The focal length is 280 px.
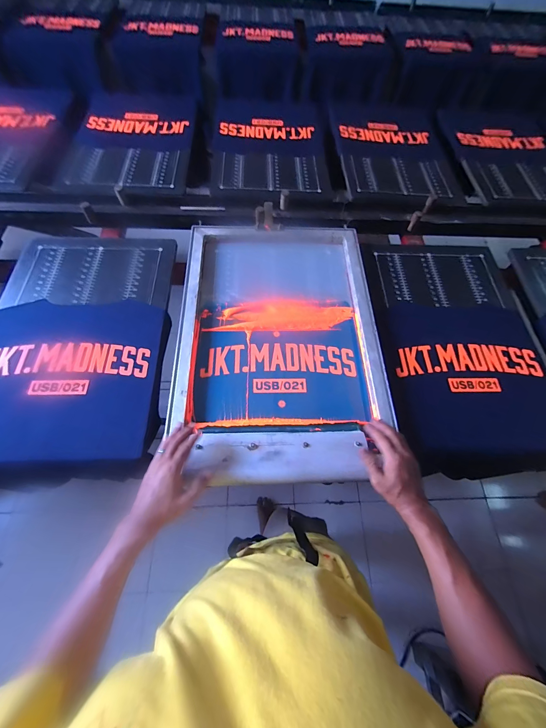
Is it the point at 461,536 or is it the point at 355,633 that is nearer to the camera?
the point at 355,633

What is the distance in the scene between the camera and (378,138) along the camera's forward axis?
41.13 inches

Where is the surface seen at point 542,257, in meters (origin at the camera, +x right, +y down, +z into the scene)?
(0.785, -0.310, 0.828)

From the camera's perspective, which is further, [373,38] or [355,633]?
[373,38]

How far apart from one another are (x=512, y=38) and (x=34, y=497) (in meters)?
3.084

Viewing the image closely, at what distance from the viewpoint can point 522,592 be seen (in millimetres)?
1194

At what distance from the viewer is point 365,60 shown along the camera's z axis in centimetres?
132.2

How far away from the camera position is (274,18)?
1436 mm

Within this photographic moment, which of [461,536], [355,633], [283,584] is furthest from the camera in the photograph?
[461,536]

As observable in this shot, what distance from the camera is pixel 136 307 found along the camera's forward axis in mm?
699

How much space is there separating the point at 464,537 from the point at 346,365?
1138 millimetres

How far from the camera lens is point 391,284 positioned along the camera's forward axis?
0.755 metres

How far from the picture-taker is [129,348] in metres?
0.649

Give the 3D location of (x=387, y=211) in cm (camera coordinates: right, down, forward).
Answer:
(35.6, -47.4, 88.3)

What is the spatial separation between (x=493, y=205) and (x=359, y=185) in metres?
0.411

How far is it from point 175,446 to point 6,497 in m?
1.307

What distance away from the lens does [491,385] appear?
0.650m

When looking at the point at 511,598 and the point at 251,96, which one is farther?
the point at 251,96

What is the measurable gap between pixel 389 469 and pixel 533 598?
137.6 cm

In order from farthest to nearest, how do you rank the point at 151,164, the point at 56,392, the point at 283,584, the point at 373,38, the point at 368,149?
1. the point at 373,38
2. the point at 368,149
3. the point at 151,164
4. the point at 56,392
5. the point at 283,584

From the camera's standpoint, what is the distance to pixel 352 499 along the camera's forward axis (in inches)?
48.93

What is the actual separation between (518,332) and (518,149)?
0.856 meters

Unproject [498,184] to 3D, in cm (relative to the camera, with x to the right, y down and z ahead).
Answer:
(76.9, -61.3, 96.9)
